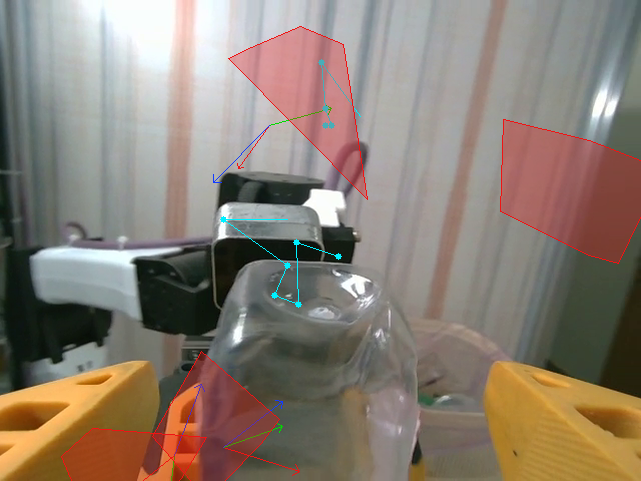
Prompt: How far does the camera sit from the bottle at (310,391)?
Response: roughly 3.6 inches

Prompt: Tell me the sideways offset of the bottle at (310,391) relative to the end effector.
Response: left by 0.1 inches

